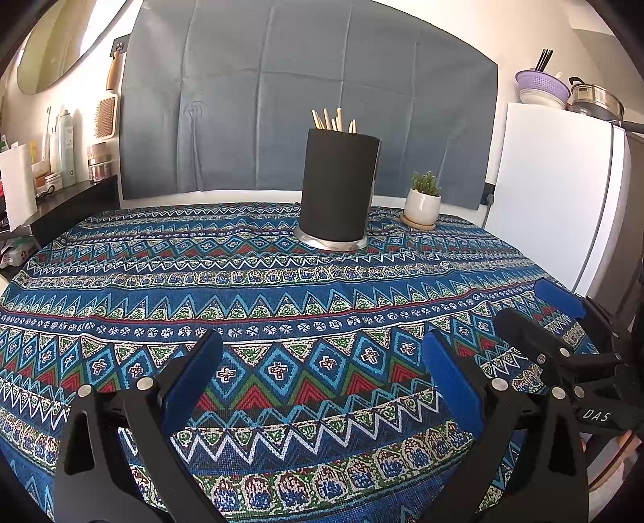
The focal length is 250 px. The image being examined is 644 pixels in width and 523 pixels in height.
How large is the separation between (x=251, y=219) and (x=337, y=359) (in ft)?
1.035

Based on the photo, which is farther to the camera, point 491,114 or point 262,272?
point 491,114

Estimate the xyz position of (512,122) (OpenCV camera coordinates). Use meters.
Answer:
(0.721, -0.524, 0.607)

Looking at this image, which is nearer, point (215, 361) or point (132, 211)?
point (215, 361)

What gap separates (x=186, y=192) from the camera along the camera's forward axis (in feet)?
1.816

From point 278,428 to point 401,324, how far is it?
146mm

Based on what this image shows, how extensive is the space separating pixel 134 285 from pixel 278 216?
29.1 cm

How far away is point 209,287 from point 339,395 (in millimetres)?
166

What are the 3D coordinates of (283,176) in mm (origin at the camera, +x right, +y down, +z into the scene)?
(-95, -217, 601)

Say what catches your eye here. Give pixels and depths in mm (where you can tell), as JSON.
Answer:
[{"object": "white fridge", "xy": [556, 193]}, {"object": "patterned blue tablecloth", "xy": [282, 282], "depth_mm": 263}, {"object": "small potted cactus", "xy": [423, 201], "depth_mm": 475}, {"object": "black cylindrical utensil holder", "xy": [339, 187], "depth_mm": 318}]

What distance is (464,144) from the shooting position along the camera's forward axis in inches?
25.95

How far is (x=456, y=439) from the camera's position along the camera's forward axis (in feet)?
0.376

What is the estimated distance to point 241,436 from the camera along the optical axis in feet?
0.367

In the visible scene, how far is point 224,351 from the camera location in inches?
6.70

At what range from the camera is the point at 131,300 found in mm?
193

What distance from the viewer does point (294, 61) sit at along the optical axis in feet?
1.489

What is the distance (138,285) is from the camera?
0.705 feet

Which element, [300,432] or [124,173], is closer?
[300,432]
